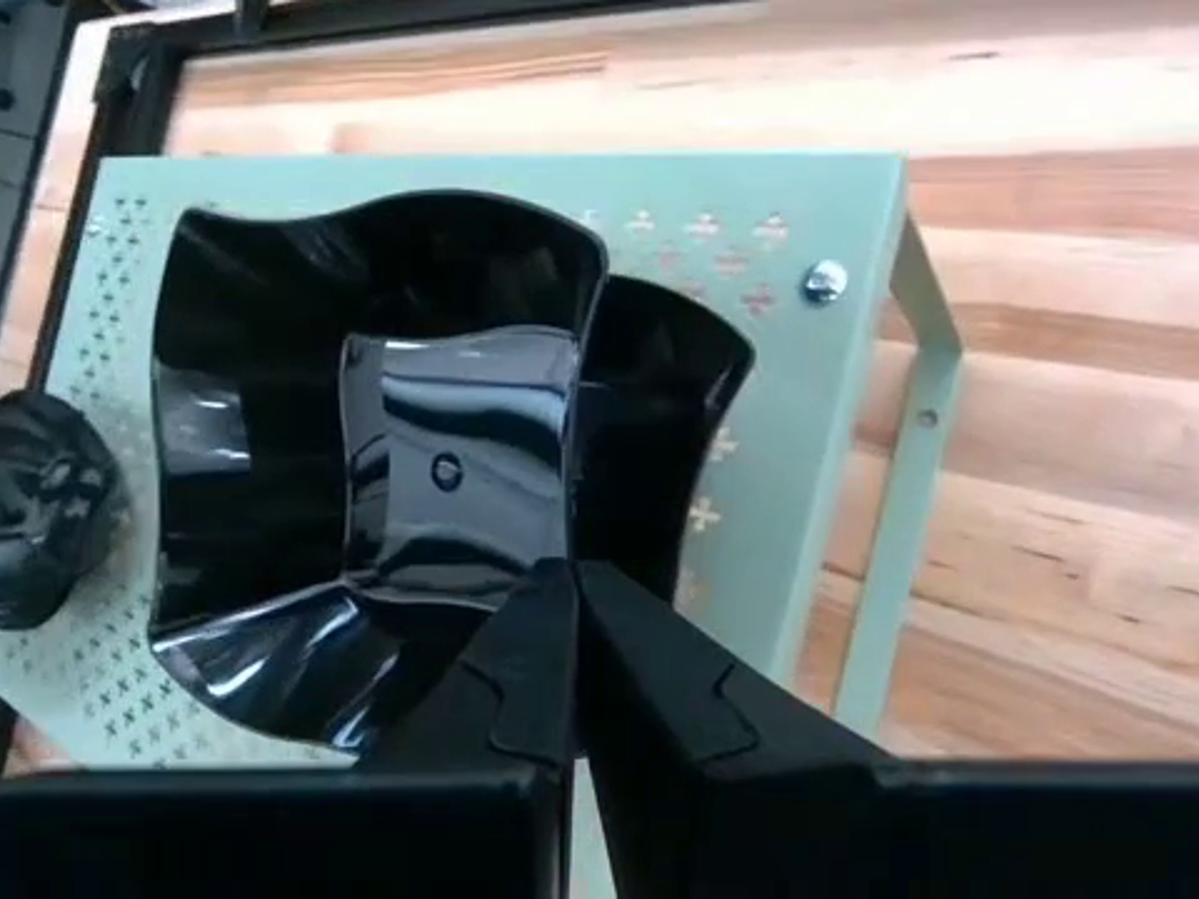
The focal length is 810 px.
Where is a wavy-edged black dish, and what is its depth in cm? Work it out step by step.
Location: (443, 398)
Opposite edges: (162, 469), (692, 474)
Apparent size = √((692 − 162)² + (474 − 469)²) = 530 px
Physical size ≈ 9.9 cm
Distance = focal length × physical size / apparent size = 810 × 9.9 / 530 = 15.1 cm
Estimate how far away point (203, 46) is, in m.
0.580
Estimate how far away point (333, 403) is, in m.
0.152
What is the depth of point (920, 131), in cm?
30.5
